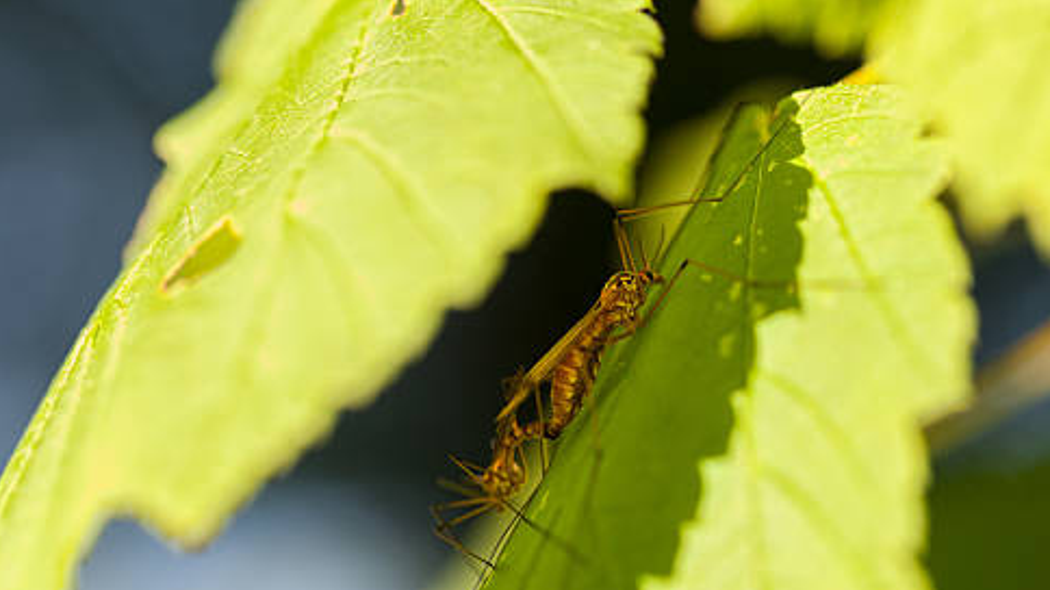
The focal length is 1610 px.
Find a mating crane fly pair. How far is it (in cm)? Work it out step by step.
Pixel: (562, 389)
Edges: (450, 541), (701, 198)
Apparent size = √((701 - 450)² + (541 - 198)²) = 425 px
Real size ≈ 3.1 cm
Depth = focal length · real size / apparent size = 1610 · 3.1 / 425 = 11.7 cm
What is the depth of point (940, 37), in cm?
7.0
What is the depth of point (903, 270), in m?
0.08
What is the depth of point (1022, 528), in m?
0.13
